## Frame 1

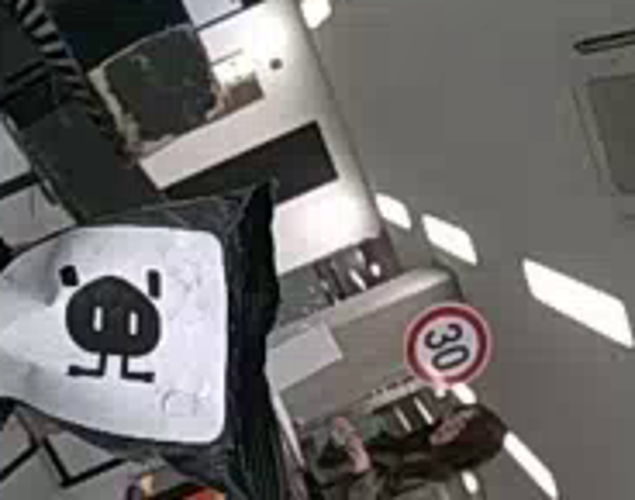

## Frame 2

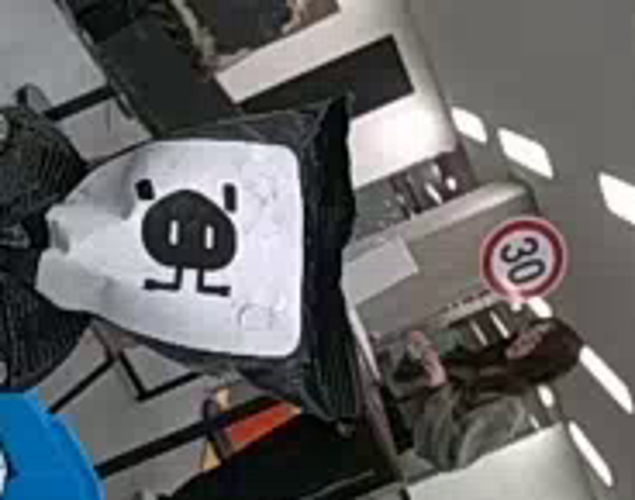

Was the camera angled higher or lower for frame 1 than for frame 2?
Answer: Higher.
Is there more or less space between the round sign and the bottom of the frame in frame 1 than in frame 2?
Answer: Less.
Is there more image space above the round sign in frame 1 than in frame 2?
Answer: Yes.
